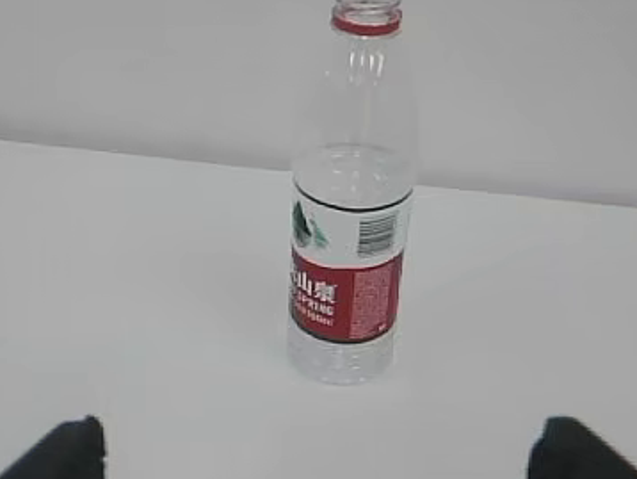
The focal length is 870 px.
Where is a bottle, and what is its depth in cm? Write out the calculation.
Pixel: (358, 152)
Edge pixels: (294, 174), (412, 190)
Size in pixels = sqrt((412 - 294)**2 + (190 - 174)**2) = 119 px
Physical size ~ 5.9 cm
Distance from the camera = focal length * physical size / size in pixels = 870 * 5.9 / 119 = 43.1 cm
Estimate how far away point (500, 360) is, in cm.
52.5
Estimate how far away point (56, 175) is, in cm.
65.8
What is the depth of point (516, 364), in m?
0.523
